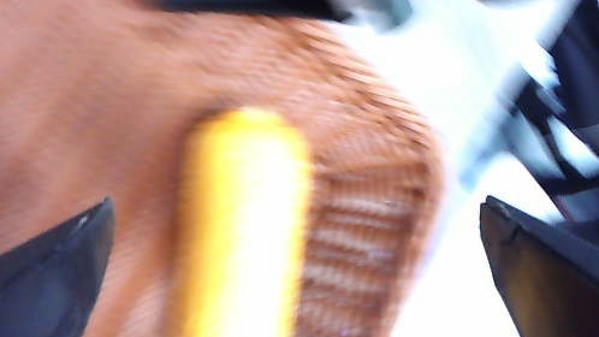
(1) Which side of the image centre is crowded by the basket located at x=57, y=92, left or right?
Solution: left
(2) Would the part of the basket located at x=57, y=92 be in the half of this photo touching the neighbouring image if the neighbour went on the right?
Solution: no
